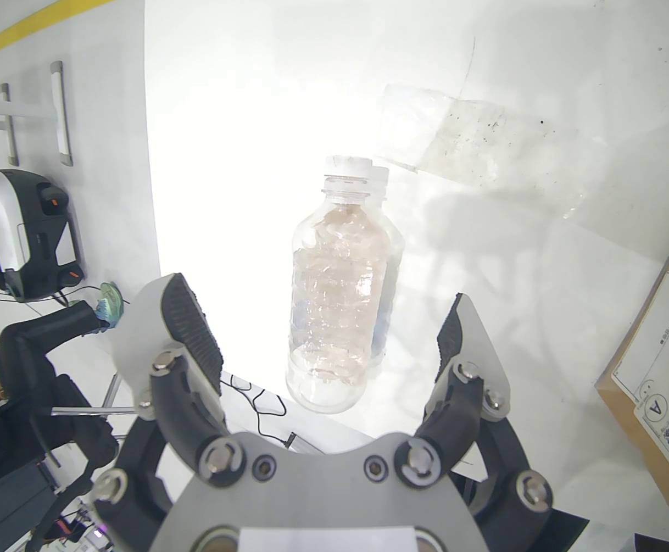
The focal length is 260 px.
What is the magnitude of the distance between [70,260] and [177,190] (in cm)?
181.7

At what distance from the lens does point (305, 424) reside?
1.198m

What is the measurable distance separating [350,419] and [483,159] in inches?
10.05

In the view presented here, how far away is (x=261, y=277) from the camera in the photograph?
0.832 feet

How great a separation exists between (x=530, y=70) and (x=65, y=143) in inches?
74.73

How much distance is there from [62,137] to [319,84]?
5.842 ft

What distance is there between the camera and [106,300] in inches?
53.45

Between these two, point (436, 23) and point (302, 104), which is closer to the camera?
point (436, 23)

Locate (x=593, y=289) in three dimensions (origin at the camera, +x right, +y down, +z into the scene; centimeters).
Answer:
(16.4, 0.8, 16.2)

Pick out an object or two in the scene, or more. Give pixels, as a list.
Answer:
- clear plastic bottle (338,299)

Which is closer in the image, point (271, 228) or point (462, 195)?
point (462, 195)

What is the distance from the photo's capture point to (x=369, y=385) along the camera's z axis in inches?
9.63

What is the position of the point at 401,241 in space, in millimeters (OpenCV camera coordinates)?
(49, -25, 197)

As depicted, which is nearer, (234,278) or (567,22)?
(567,22)

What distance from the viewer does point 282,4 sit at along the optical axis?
0.178m

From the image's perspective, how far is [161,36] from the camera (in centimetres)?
21.6

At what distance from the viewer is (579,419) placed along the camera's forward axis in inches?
7.33

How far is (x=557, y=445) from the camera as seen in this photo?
19.8 cm
